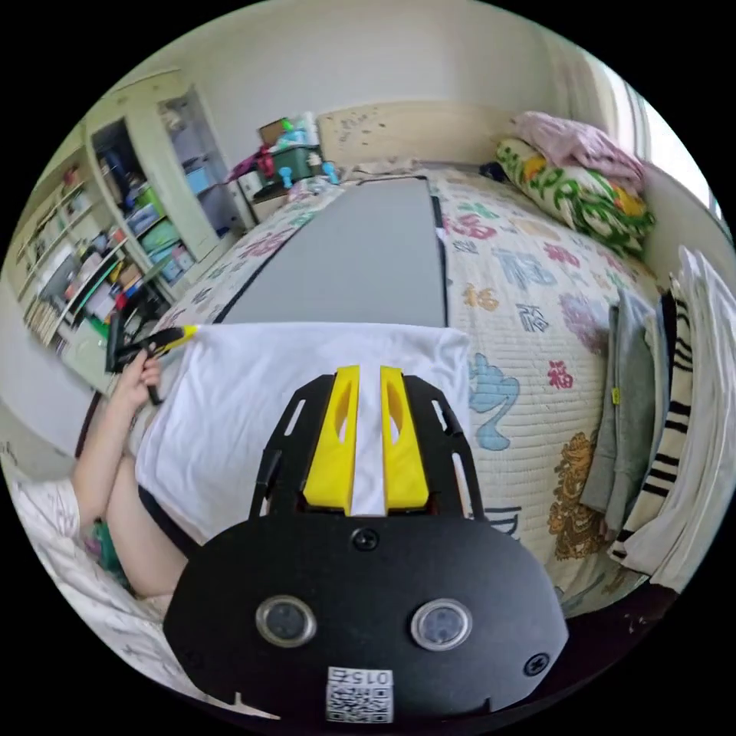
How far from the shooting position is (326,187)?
5.611 ft

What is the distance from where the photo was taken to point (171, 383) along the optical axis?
22.43 inches

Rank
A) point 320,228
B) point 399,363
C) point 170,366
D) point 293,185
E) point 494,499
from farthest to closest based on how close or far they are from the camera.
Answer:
point 293,185, point 320,228, point 170,366, point 399,363, point 494,499

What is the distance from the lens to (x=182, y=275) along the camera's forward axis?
8.214 ft

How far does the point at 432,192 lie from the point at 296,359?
1.566 metres

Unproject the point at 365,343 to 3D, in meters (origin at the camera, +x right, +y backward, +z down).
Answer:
(0.006, -0.448, -0.066)

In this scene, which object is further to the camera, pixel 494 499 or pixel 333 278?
pixel 333 278

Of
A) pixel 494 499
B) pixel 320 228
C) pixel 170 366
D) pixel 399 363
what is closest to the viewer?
pixel 494 499

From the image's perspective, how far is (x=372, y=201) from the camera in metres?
1.124

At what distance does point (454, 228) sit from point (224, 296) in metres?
1.046

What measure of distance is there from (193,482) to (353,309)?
0.551m

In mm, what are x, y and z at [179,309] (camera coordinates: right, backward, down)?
(-979, -876, -349)

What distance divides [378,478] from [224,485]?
29.1cm

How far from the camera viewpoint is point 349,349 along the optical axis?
17.59 inches

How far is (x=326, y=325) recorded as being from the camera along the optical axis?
1.623 feet

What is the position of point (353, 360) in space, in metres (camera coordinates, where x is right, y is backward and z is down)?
(-0.017, -0.427, -0.028)

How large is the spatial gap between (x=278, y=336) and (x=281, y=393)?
17.1 centimetres

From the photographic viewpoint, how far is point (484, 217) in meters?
0.841

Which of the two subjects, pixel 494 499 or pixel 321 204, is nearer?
pixel 494 499

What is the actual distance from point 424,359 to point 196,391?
1.803 ft

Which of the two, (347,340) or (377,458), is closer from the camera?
(377,458)

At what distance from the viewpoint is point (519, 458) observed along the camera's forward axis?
30.7cm

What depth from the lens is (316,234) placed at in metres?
0.912
